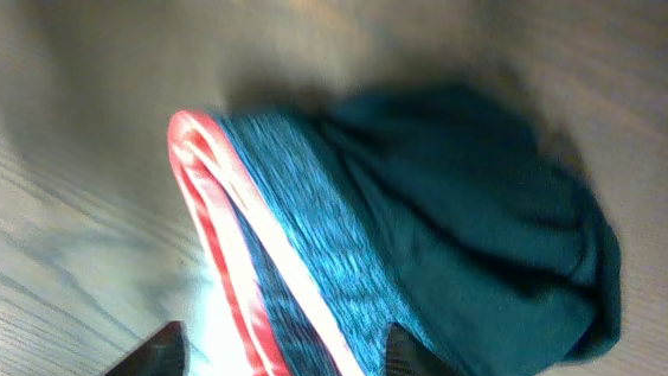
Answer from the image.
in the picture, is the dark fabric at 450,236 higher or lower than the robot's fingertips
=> higher
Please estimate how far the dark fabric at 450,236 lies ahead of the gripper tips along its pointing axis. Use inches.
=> 5.0 inches
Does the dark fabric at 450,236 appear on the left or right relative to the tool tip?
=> right
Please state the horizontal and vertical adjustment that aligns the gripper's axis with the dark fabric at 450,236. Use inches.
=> 3.8 inches to the right / 1.4 inches down
